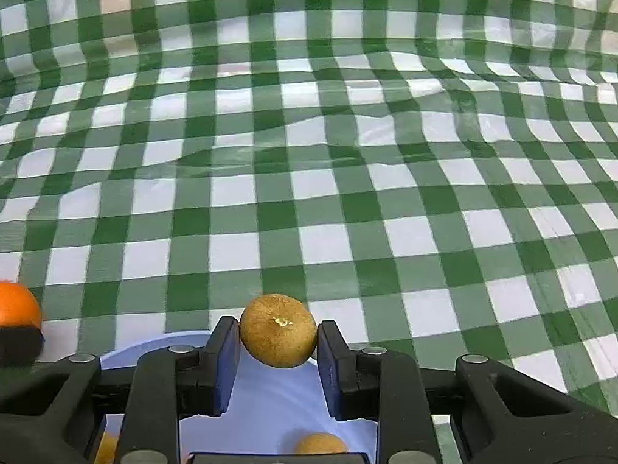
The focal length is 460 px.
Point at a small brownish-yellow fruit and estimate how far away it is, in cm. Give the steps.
Position in the image: (278, 329)
Edge pixels: (278, 294), (278, 368)
Span in the image = 368 - 294 = 74 px
True span ≈ 2.4 cm
Distance from the camera = focal length * true span / span in the image = 460 * 2.4 / 74 = 14.9 cm
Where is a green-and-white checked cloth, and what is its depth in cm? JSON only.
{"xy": [343, 119], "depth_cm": 39.4}
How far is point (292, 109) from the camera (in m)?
0.405
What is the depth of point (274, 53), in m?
0.473
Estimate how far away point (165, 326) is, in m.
0.273
